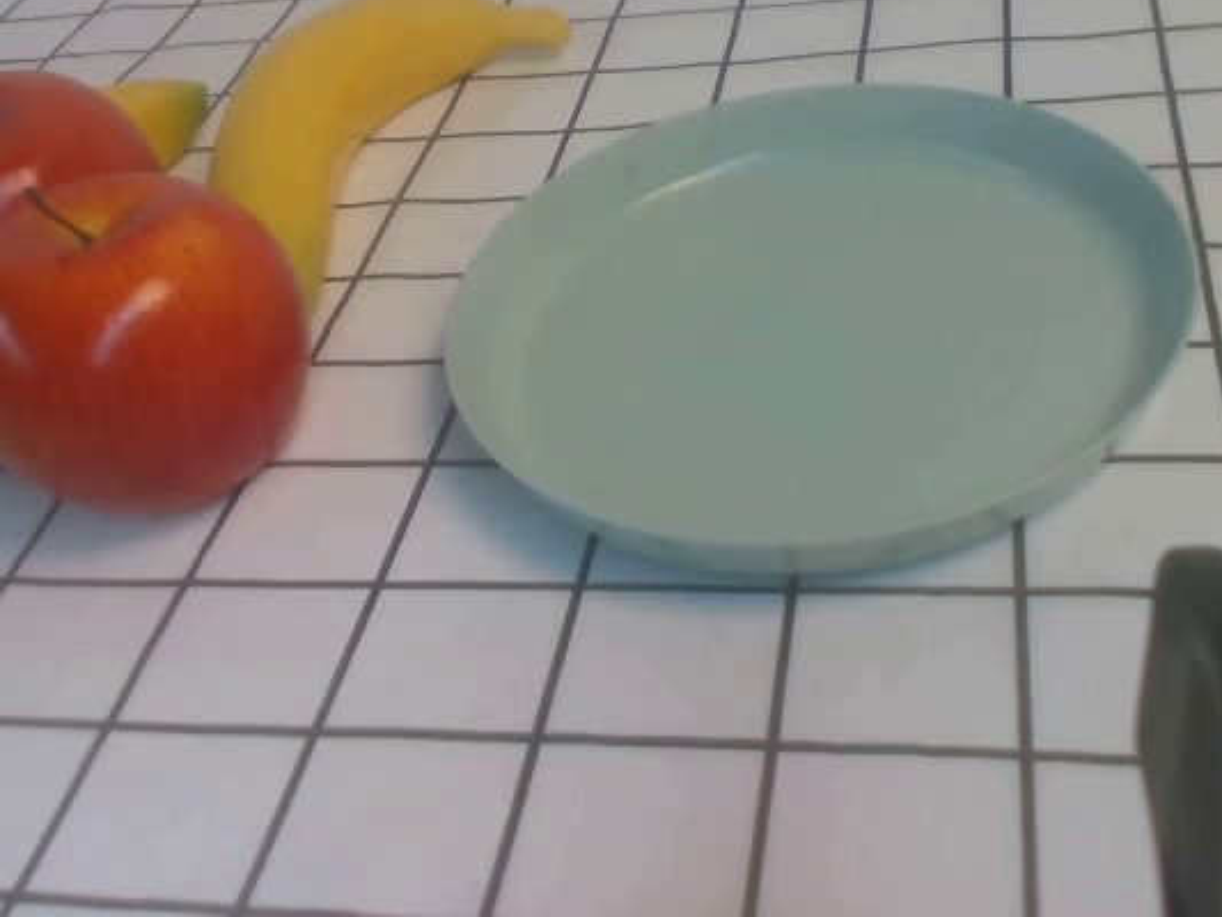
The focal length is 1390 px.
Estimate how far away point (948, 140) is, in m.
0.418
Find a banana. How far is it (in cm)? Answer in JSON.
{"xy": [345, 69], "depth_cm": 45.1}
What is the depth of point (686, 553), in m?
0.302
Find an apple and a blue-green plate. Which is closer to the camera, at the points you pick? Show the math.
Apple: at (154, 338), depth: about 30.8 cm
Blue-green plate: at (812, 331), depth: about 36.8 cm
Compare the depths: 30.8 < 36.8
Answer: apple
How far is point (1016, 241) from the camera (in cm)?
38.5
